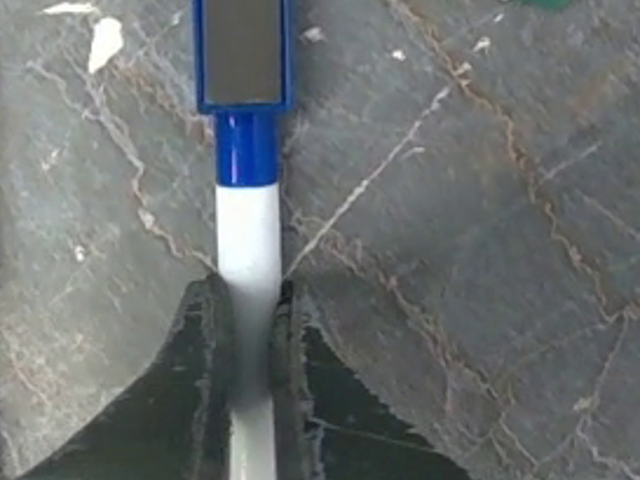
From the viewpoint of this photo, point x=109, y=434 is 3.5 inches away.
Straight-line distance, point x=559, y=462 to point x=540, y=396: 0.5 inches.
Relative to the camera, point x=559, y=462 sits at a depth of 6.5 inches.
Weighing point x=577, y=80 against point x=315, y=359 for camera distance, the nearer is point x=315, y=359.
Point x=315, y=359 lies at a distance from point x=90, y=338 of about 2.2 inches.
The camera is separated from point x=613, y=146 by 6.0 inches.
